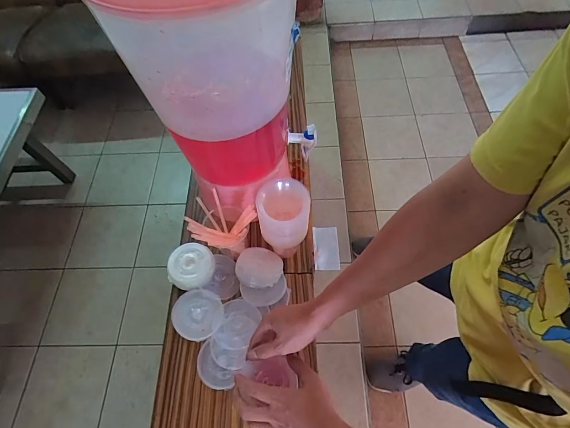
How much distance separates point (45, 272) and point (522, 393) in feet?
5.288

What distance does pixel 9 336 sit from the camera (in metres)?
1.267

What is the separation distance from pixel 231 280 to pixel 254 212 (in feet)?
0.561

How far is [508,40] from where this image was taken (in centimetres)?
206.2

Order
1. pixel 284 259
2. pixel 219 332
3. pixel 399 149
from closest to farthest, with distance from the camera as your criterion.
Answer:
pixel 219 332, pixel 284 259, pixel 399 149

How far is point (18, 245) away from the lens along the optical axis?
1403mm

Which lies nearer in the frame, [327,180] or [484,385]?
[484,385]

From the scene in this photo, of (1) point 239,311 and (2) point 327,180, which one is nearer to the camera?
(1) point 239,311

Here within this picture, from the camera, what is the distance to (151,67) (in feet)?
1.259

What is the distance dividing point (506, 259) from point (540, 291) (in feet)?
0.174

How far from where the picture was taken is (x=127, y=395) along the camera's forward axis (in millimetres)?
1117

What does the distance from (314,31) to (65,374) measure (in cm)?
213.4

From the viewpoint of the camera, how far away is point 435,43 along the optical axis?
6.833ft

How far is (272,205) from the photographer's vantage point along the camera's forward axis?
615 millimetres

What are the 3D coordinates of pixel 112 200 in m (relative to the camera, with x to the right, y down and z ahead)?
(-0.832, -0.063, 1.571)

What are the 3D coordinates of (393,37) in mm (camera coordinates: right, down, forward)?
(688, -1124, 2073)

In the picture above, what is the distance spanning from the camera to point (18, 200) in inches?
60.32

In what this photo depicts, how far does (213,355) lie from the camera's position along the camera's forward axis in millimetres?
600

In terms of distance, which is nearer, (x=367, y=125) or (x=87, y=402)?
(x=87, y=402)

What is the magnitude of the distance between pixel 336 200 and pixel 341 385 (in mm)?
730

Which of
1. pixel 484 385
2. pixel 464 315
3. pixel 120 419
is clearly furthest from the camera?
pixel 120 419

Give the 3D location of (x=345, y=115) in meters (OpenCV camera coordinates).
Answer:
(0.329, -0.537, 1.768)

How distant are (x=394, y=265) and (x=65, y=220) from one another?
152.0 centimetres
